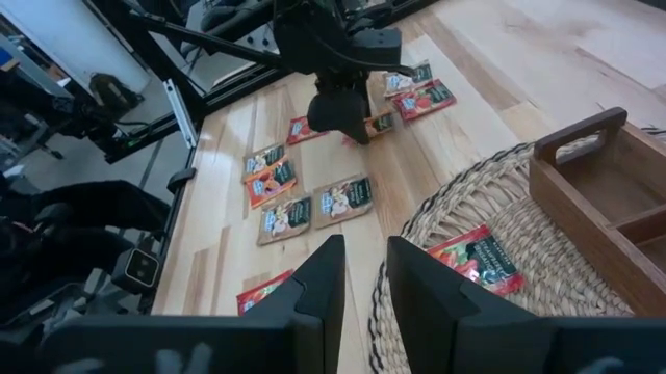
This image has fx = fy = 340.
Please estimate the fingertips' distance from the wooden tray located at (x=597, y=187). I need it in mm. No need to be exact. Answer in a sentence. Answer: The straight-line distance between the gripper tips and the wooden tray is 281 mm.
